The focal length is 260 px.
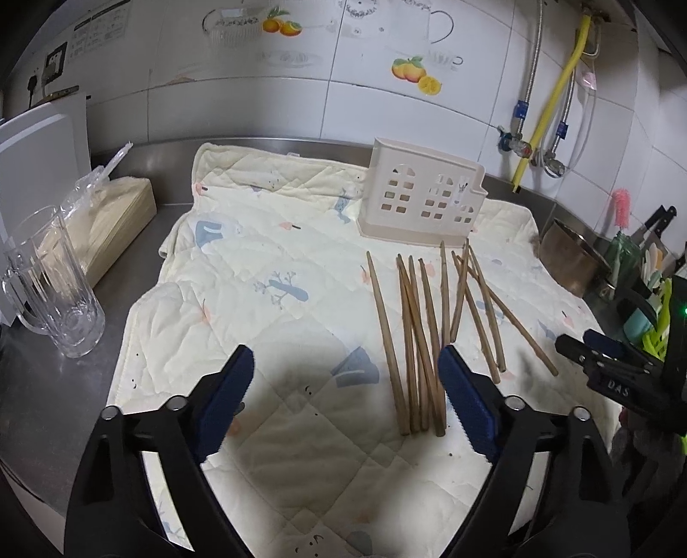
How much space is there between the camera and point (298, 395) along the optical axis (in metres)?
0.190

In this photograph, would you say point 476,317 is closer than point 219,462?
No

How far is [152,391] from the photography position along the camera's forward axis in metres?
0.157

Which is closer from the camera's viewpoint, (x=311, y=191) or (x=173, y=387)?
(x=173, y=387)

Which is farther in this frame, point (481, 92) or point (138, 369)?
point (481, 92)

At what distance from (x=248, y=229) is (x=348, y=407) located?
0.890 feet

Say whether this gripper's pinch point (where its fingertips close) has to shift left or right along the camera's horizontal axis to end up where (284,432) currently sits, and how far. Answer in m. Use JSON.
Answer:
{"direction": "left", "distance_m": 0.044}

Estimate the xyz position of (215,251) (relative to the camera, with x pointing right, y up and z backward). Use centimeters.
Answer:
(-16.3, 3.2, -30.0)

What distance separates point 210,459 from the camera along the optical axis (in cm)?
13.2

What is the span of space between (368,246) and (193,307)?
245mm

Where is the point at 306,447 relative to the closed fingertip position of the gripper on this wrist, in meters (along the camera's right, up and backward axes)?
(-0.028, -0.086, -0.027)

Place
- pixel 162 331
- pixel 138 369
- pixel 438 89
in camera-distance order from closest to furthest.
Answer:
pixel 138 369 < pixel 162 331 < pixel 438 89

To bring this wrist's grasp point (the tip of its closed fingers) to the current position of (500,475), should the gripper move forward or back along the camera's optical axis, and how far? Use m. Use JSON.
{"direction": "back", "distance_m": 0.091}

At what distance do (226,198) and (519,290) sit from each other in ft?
1.617

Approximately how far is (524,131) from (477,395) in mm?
629

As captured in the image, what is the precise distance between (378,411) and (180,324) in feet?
0.619

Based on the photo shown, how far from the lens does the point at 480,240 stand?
1.552 ft

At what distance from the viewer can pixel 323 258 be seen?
0.335 metres

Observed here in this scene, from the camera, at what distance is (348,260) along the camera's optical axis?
33.9 centimetres

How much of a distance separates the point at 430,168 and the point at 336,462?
348 mm

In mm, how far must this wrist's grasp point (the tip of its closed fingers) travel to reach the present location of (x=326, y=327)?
122

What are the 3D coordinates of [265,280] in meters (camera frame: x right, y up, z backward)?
(-0.089, -0.003, -0.283)

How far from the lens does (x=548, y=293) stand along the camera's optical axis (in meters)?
0.370

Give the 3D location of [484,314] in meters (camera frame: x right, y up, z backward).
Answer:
(0.176, -0.047, -0.302)

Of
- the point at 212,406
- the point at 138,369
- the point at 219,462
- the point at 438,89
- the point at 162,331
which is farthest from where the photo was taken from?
the point at 438,89

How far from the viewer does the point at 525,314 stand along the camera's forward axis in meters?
0.313

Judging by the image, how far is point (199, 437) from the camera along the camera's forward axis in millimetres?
57
